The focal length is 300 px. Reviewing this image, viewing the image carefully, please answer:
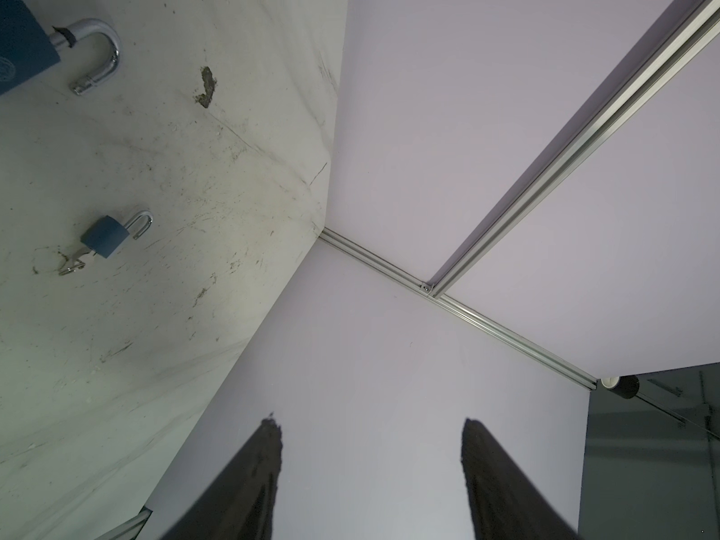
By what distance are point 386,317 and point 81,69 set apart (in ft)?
2.59

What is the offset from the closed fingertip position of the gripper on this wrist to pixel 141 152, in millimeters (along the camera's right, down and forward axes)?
(-173, -134, 148)

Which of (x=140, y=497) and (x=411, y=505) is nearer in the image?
(x=140, y=497)

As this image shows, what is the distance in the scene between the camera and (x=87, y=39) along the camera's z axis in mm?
178

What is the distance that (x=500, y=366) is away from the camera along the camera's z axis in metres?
0.89

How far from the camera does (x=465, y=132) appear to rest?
509 mm

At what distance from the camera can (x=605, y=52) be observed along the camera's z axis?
13.77 inches

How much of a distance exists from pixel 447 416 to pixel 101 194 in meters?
0.84

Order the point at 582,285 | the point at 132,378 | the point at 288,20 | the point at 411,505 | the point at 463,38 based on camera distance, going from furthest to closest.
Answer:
the point at 411,505 → the point at 582,285 → the point at 463,38 → the point at 132,378 → the point at 288,20

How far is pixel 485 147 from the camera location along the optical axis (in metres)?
0.51

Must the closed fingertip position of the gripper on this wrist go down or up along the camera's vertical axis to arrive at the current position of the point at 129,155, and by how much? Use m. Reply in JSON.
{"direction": "up", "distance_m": 0.130}

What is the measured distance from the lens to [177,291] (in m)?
0.38

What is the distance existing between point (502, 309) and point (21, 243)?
2.921ft

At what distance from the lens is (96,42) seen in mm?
182

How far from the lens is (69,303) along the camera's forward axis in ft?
0.81

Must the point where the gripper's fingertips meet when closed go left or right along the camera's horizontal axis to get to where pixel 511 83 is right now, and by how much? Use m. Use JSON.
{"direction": "right", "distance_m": 0.214}

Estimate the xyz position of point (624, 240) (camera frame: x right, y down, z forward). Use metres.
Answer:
(0.463, -0.049, 0.505)

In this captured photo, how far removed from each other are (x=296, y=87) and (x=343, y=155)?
27.9cm

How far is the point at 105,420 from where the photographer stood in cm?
36.5

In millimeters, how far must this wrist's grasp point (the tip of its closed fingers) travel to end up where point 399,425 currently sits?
777

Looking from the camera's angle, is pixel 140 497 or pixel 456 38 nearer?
pixel 456 38

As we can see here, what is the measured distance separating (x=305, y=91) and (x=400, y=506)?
83.5 centimetres

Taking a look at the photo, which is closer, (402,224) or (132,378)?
(132,378)

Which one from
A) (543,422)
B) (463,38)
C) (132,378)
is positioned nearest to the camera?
(132,378)

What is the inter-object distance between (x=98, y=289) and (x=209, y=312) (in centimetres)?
21.7

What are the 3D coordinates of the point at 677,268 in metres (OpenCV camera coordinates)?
(0.553, -0.003, 0.497)

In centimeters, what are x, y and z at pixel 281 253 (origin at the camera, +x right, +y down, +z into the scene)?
(-16.5, -3.3, 65.6)
